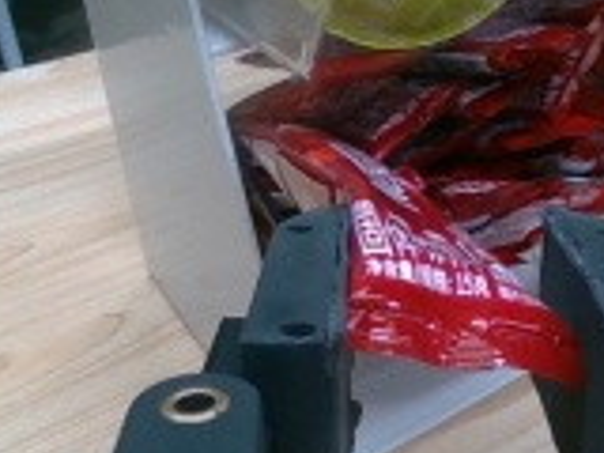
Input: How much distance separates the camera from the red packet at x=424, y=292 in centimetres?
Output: 9.0 cm.
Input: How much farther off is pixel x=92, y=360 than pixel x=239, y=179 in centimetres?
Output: 9.1 cm.
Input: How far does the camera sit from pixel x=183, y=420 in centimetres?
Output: 6.9 cm.
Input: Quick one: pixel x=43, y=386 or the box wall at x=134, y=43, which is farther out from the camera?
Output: Pixel x=43, y=386.
